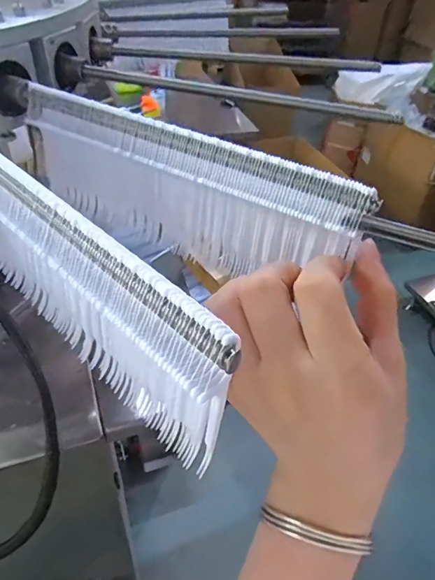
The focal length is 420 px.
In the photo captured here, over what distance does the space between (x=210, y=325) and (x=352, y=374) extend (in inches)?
2.93

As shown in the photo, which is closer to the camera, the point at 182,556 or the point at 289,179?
the point at 289,179

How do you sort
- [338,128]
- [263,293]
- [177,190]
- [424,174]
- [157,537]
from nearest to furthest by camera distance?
[263,293], [177,190], [157,537], [424,174], [338,128]

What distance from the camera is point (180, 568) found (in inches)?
44.41

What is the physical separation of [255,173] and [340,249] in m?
0.056

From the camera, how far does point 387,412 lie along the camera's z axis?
17.5 cm

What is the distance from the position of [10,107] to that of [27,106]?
0.014 meters

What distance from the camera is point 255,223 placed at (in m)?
0.224

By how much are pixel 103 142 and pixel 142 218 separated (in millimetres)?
49

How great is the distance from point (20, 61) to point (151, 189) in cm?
11.7

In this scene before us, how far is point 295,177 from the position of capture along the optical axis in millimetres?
197

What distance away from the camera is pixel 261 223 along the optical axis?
0.223 metres

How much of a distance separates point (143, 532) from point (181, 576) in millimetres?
149

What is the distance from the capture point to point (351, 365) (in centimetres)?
16.6

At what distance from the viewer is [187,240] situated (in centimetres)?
25.4

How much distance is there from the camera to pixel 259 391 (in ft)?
0.600

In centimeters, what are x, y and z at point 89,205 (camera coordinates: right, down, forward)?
(-8.3, -5.6, 27.6)

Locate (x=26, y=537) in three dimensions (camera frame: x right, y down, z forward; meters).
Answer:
(-0.183, 0.236, 0.403)

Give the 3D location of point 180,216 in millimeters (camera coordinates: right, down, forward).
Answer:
(-22, -43, 247)

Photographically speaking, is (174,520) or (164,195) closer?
(164,195)

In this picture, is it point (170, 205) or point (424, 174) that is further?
point (424, 174)

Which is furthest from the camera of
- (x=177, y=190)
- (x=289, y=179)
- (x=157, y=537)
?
(x=157, y=537)

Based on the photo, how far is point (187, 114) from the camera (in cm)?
216.4
